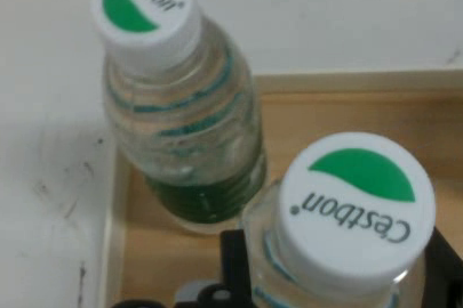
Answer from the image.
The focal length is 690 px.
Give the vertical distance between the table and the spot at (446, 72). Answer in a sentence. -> Its height is 2.0 centimeters.
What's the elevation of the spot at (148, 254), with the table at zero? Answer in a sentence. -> Its height is 0.0 centimeters.
